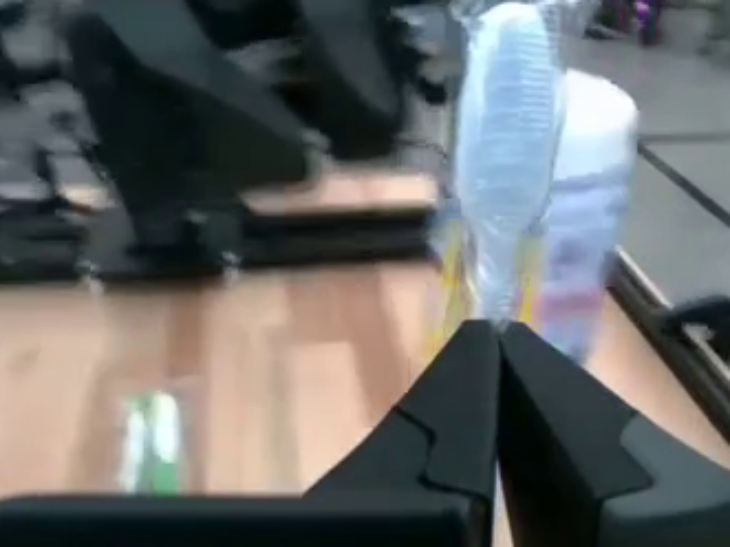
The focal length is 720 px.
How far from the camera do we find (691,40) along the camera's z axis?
15.222 feet

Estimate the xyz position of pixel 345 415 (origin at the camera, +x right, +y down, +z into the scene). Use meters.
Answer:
(-0.012, 0.090, 0.469)

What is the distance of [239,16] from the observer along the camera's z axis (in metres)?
0.211

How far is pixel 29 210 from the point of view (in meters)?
0.652

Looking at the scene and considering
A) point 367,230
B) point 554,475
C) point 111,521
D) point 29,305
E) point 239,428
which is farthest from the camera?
point 367,230

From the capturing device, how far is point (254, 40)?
21.6 cm

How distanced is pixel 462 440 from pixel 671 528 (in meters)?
0.026

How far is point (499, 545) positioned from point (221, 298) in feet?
0.959

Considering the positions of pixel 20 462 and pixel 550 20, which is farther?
pixel 20 462

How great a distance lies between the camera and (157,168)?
19.8cm

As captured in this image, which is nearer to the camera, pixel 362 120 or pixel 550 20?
pixel 550 20

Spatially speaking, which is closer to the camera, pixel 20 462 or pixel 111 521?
pixel 111 521

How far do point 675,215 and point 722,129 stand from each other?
106.0cm

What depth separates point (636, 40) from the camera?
452.1 cm

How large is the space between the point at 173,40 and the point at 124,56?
1.3 centimetres

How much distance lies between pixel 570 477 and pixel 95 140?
0.164 metres

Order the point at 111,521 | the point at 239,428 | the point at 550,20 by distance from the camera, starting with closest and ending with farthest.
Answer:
the point at 111,521
the point at 550,20
the point at 239,428

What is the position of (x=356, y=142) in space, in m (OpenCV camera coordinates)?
(-0.002, -0.031, 0.168)

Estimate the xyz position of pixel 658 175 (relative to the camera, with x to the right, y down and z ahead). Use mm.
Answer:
(1210, -404, 2844)

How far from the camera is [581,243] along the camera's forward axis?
374mm

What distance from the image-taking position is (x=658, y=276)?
2.192 metres

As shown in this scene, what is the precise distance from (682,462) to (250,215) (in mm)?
586

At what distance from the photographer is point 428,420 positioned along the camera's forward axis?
0.073m
